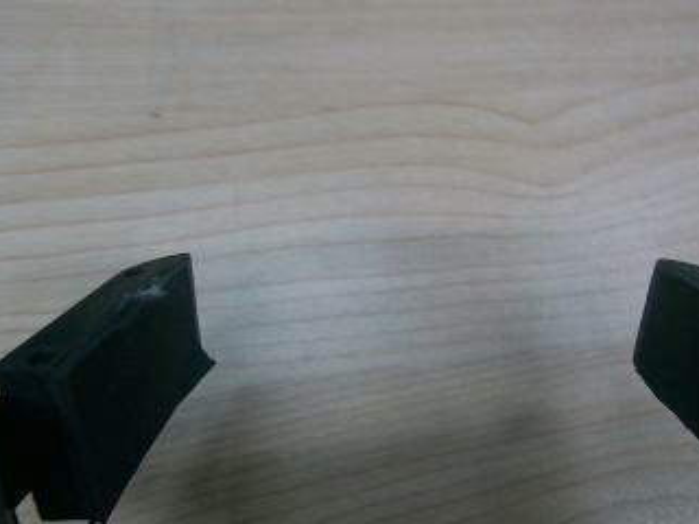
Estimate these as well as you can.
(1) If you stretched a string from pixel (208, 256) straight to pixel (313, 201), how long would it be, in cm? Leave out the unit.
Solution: 3.3
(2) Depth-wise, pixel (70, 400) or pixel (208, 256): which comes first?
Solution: pixel (70, 400)
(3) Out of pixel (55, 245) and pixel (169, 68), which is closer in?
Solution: pixel (55, 245)
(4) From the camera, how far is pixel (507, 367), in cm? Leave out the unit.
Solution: 11.3
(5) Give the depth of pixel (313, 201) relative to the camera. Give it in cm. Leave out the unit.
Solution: 13.7
